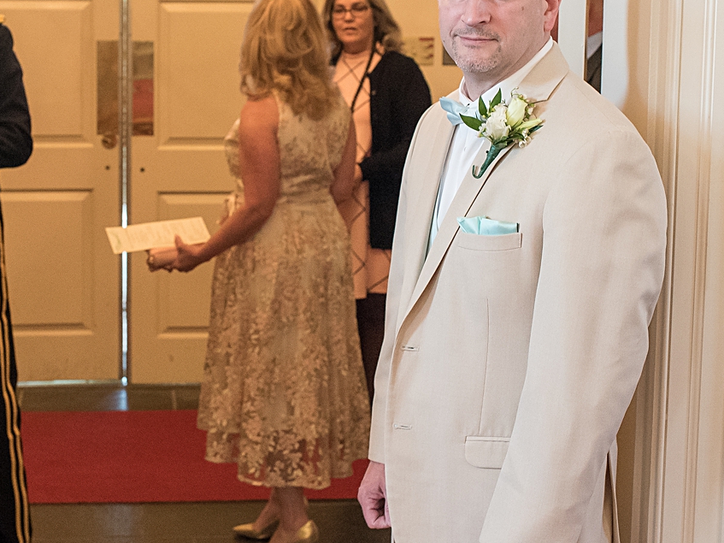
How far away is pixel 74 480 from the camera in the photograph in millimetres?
4577

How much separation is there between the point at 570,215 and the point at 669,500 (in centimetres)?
59

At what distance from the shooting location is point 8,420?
3.42m

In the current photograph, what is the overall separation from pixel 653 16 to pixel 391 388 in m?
0.73

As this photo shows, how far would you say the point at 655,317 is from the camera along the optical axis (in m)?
2.14

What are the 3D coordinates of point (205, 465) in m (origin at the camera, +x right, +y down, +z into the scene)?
(-0.59, 0.72, 4.82)

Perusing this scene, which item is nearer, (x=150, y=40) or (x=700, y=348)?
(x=700, y=348)

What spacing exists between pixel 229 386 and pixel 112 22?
2573 mm

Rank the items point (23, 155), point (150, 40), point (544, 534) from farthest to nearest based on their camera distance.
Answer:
1. point (150, 40)
2. point (23, 155)
3. point (544, 534)

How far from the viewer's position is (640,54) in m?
2.14

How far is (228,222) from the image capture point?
3.62 meters

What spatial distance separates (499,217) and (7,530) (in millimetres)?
2166

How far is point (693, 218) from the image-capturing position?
2.10 metres

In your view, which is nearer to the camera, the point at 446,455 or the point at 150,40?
the point at 446,455

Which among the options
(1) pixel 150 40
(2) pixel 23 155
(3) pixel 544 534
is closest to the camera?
(3) pixel 544 534

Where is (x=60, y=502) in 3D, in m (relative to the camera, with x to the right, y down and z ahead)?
(-1.03, 0.79, 4.35)

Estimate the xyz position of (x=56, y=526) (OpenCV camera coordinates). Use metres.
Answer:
(-0.99, 0.82, 4.12)

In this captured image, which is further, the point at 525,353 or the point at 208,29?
the point at 208,29

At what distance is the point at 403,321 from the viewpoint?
6.62 ft

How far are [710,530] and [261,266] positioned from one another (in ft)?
5.68

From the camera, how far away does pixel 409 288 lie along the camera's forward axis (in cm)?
203

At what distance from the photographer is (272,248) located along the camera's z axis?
3616 mm

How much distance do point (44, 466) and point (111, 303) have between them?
1.27 m
